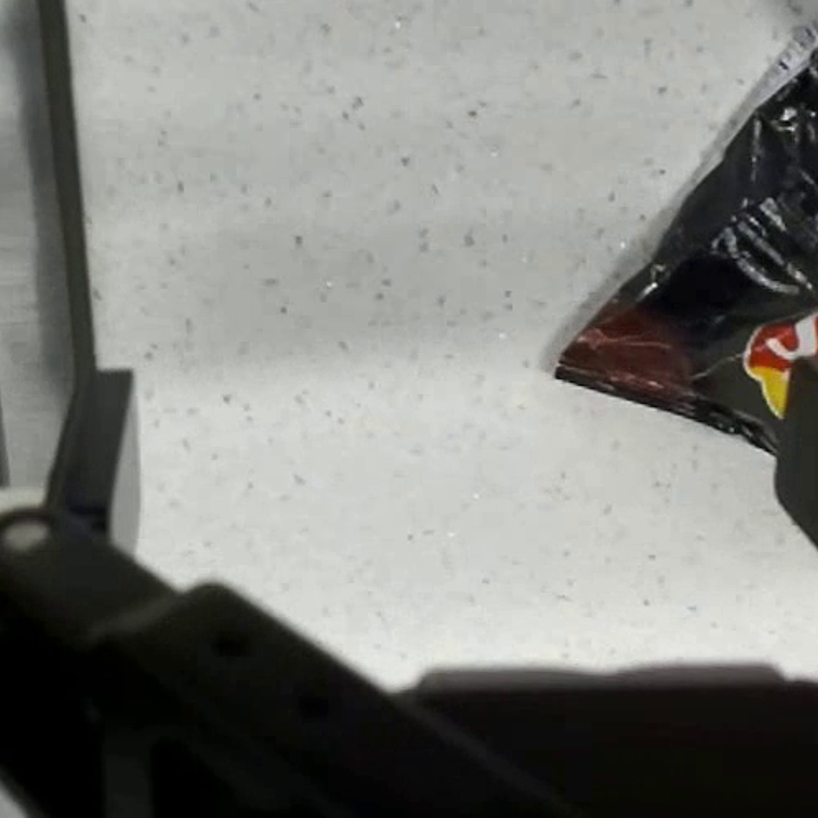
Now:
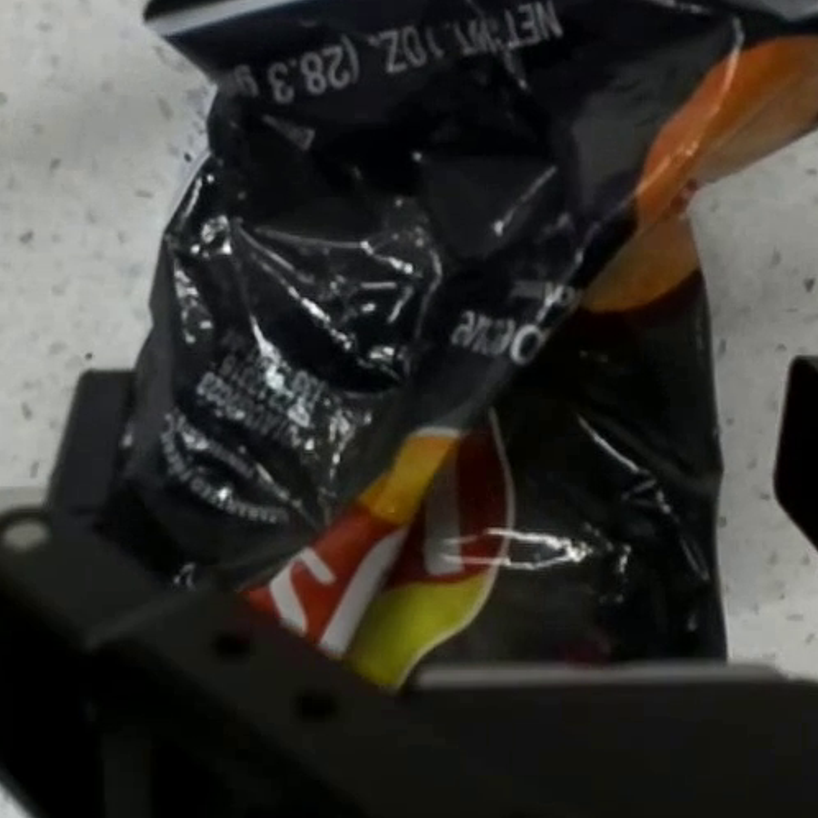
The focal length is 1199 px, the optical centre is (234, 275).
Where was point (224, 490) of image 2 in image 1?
[759, 269]
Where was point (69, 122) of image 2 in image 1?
[719, 26]
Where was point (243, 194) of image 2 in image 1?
out of view
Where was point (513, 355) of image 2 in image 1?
out of view
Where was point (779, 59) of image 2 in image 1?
out of view
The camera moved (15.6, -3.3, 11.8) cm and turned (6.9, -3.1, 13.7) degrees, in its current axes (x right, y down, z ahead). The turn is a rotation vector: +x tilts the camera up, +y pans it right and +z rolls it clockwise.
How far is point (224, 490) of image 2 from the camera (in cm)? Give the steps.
Same point in image 1: (759, 269)
Lens distortion: small
With the camera's turn undone = (759, 269) rotated by (-6.9, 3.1, -13.7) degrees = (838, 279)
Parallax in x = 838 - 224 = 614 px
Pixels from centre = 838 - 234 = 604 px
Depth = (focal length · move right - pixels from centre · move ahead) / parallax = (1199 · 15.6 - 604 · 11.8) / 614 = (18704.4 - 7127.2) / 614 = 11577.2 / 614 = 18.9 cm
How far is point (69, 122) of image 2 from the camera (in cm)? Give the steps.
Same point in image 1: (719, 26)
Lens distortion: small
With the camera's turn undone = (719, 26) rotated by (-6.9, 3.1, -13.7) degrees = (727, 54)
Parallax in x = 727 - 69 = 658 px
Pixels from centre = 727 - 234 = 493 px
Depth = (focal length · move right - pixels from centre · move ahead) / parallax = (1199 · 15.6 - 493 · 11.8) / 658 = (18704.4 - 5817.4) / 658 = 12887 / 658 = 19.6 cm
